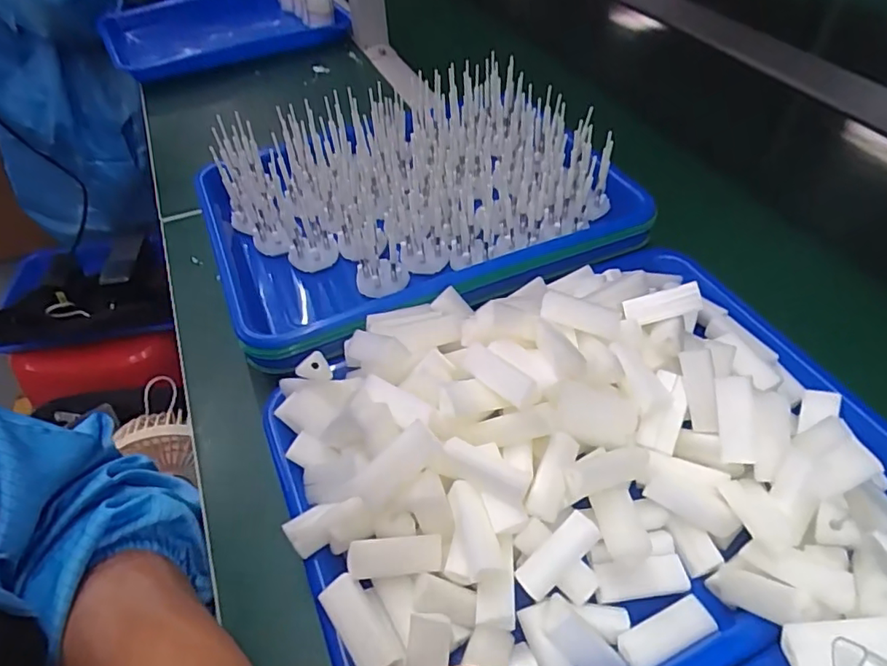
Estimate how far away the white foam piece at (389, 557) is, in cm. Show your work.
Edge pixels: (346, 561), (442, 553)
Actual span ≈ 4.7 cm
Span in the image = sqrt((442 - 346)^2 + (561 - 553)^2) = 96 px
Focal length ≈ 560 px
Distance = focal length * actual span / span in the image = 560 * 4.7 / 96 = 27.4 cm
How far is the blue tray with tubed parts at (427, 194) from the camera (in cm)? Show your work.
Edge pixels: (219, 275), (612, 136)
Actual span ≈ 34.5 cm
Span in the image = sqrt((612 - 219)^2 + (275 - 136)^2) = 417 px
Distance = focal length * actual span / span in the image = 560 * 34.5 / 417 = 46.3 cm
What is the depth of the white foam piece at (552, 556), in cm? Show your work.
Edge pixels: (597, 528), (530, 597)
Actual span ≈ 4.8 cm
Span in the image = sqrt((597 - 530)^2 + (597 - 528)^2) = 96 px
Distance = focal length * actual span / span in the image = 560 * 4.8 / 96 = 28.0 cm
